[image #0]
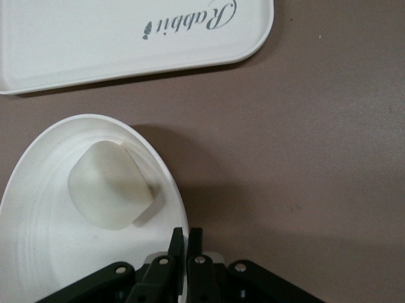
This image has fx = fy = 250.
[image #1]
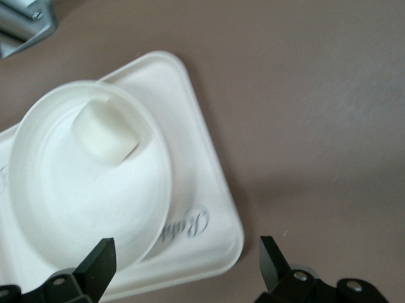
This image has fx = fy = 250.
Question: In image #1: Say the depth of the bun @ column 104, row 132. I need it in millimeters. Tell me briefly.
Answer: Looks like 227 mm.

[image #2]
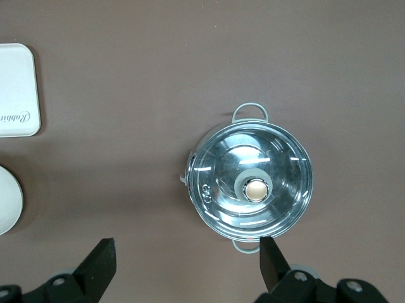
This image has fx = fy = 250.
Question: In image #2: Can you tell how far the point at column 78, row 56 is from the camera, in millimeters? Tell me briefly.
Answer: Maybe 583 mm.

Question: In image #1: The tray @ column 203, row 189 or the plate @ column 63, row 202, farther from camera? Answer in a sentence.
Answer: The plate is further away.

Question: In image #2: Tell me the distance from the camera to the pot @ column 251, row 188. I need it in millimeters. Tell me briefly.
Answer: 433 mm.

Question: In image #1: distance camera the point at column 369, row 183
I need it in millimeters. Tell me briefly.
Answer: Roughly 200 mm.

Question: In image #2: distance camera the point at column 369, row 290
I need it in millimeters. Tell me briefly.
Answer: 92 mm, roughly.

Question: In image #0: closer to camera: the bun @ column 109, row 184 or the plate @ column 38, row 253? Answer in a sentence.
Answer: The bun is in front.

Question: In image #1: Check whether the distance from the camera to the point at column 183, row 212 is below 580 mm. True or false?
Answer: true

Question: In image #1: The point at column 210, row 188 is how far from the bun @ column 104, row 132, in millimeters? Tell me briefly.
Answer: About 112 mm apart.

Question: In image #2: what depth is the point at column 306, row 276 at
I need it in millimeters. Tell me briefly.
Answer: Close to 102 mm.

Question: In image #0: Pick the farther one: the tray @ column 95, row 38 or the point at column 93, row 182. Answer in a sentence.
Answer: The tray @ column 95, row 38 is deeper.

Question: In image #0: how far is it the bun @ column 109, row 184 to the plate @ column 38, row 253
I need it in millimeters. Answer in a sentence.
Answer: I'd say 123 mm.

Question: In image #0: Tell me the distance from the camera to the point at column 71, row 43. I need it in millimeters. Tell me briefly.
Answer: Roughly 242 mm from the viewpoint.

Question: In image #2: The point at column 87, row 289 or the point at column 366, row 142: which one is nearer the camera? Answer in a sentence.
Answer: The point at column 87, row 289 is nearer.

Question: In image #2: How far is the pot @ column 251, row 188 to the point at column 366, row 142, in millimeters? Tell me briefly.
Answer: approx 369 mm

